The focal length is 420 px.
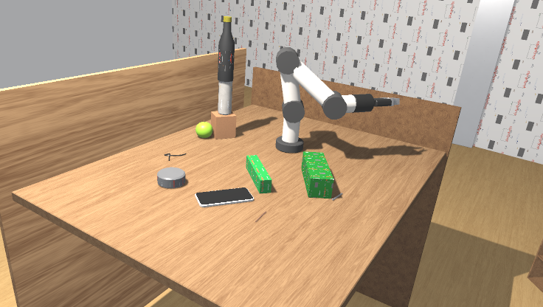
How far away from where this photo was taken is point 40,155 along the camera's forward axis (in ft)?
4.253

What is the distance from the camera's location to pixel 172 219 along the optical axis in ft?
3.635

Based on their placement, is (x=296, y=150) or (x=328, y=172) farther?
(x=296, y=150)

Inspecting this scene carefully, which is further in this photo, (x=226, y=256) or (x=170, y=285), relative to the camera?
(x=226, y=256)

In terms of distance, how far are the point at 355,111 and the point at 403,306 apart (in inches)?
43.08

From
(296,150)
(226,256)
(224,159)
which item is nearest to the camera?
(226,256)

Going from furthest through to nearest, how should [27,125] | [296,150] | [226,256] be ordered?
[296,150]
[27,125]
[226,256]

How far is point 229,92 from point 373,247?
843mm

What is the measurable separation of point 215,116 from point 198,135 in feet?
0.325

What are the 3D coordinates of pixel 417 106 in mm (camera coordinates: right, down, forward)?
(592, -189, 1739)

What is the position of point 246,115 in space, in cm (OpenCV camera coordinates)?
(-11.6, -17.8, 198.3)

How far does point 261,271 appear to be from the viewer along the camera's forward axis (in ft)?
3.085

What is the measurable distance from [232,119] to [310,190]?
0.536 metres

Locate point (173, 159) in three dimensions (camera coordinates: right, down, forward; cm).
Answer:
(-34.3, 1.9, 146.4)

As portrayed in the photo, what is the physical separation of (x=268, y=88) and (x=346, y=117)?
417 mm

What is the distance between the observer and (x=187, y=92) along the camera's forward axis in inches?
71.39

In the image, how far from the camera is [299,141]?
1.621m

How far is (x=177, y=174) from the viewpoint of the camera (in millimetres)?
1277

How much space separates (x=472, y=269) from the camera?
242.0cm

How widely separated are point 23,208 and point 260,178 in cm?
74.3

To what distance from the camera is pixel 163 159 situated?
1.458 meters

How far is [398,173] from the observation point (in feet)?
4.917
